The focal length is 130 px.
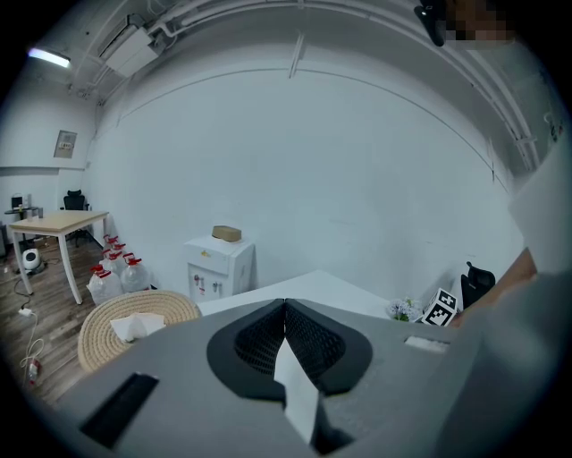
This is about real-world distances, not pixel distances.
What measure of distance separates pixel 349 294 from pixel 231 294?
567mm

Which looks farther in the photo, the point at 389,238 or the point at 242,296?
the point at 389,238

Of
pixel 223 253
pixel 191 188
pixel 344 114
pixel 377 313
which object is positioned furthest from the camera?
pixel 191 188

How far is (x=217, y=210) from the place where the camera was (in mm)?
853

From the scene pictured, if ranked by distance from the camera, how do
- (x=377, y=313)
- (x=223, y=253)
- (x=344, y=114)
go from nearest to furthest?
(x=377, y=313)
(x=223, y=253)
(x=344, y=114)

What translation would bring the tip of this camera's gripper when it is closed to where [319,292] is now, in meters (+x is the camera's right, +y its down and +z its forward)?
(0.136, 0.216, 0.426)

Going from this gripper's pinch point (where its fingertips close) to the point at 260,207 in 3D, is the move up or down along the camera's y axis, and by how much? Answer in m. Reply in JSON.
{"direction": "up", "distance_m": 0.189}

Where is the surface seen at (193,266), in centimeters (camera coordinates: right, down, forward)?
(-47.4, 18.7, 60.6)

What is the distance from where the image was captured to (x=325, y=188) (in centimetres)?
77.1

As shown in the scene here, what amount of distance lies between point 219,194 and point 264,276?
0.63 meters

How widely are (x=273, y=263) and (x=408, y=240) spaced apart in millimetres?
964

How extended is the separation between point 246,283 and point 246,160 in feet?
2.60

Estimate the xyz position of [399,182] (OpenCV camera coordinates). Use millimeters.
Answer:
(754, -312, 718)

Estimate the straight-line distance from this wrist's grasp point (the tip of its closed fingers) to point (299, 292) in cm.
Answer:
46.0

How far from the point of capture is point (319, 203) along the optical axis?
2.579 feet

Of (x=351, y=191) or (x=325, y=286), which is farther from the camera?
(x=351, y=191)

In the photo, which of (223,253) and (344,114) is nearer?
(223,253)

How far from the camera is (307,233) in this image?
81.7cm

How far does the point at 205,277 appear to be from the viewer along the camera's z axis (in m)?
0.61

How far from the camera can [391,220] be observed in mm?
755

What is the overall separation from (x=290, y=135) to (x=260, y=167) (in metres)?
0.28

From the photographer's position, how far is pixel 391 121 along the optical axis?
65.7 cm

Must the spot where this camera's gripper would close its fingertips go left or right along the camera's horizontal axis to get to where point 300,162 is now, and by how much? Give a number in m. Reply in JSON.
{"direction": "right", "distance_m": 0.083}

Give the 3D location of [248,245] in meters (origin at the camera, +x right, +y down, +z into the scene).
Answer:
(-0.215, 0.093, 0.775)

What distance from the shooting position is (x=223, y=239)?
683mm

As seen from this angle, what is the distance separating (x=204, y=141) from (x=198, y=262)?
2.774 ft

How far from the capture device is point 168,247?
935mm
